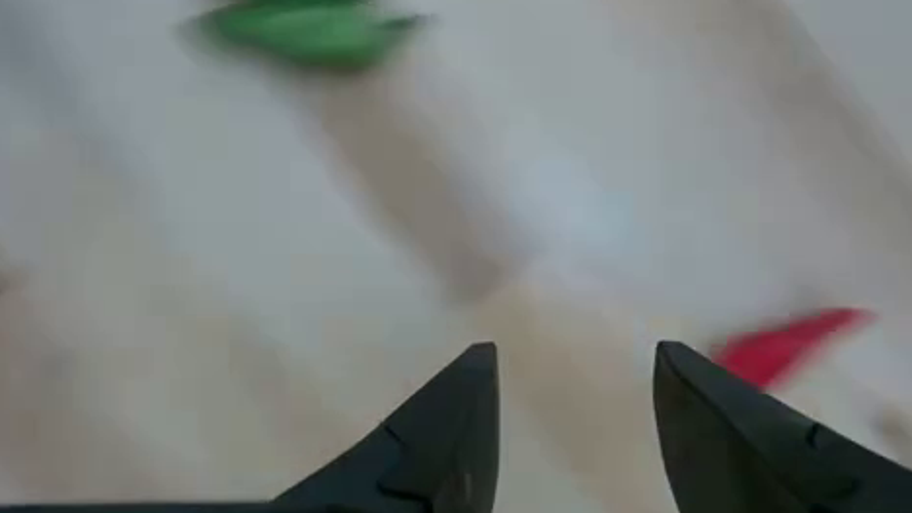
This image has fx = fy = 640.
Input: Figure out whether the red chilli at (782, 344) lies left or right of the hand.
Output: right
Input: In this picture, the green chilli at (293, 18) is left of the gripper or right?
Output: left
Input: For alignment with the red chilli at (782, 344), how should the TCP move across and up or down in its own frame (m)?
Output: right 0.065 m; down 0.028 m
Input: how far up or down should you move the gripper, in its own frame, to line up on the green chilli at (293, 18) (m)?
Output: up 0.058 m
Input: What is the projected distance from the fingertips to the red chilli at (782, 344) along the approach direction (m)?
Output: approximately 0.064 m
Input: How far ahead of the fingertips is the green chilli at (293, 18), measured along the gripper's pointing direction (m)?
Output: approximately 0.094 m
